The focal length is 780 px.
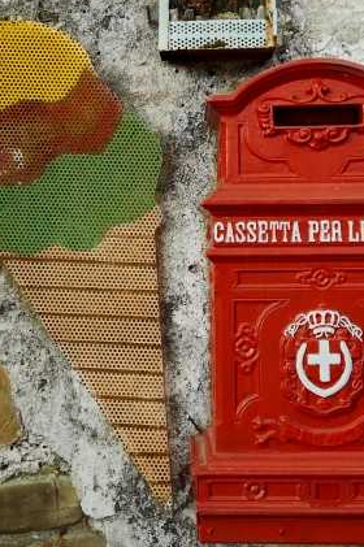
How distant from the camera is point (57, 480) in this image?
2.33 metres

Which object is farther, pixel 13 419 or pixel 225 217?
pixel 13 419

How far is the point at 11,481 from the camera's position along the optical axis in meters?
2.33

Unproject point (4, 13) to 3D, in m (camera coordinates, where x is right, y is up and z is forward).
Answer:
(-0.55, 0.80, 2.33)

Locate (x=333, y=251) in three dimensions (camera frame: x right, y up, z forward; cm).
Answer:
(38, 6, 197)

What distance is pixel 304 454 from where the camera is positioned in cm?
201

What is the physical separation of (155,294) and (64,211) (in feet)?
1.18

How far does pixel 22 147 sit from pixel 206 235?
605 mm

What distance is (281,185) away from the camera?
2003mm

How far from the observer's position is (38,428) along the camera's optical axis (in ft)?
7.65

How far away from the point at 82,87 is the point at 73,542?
1.33 metres

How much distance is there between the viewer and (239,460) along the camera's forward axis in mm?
2002

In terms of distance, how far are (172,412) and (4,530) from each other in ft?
1.96

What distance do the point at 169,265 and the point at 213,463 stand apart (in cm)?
60

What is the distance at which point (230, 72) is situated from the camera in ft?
7.60

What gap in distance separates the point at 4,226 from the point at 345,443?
1112 millimetres

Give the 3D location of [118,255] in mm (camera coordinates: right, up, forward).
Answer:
(-184, 54, 2262)

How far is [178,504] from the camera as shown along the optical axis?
7.63 ft

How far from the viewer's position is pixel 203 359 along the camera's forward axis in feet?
7.60
